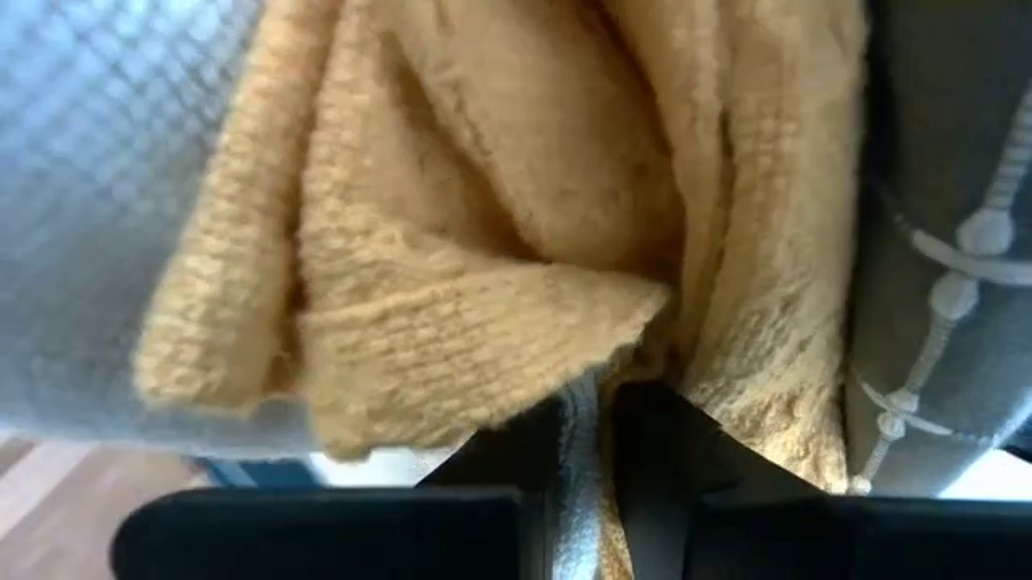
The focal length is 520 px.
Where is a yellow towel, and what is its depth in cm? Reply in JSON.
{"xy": [482, 242], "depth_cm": 8.8}
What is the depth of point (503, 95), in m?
0.082
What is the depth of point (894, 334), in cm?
8.8
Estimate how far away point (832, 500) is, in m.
0.035
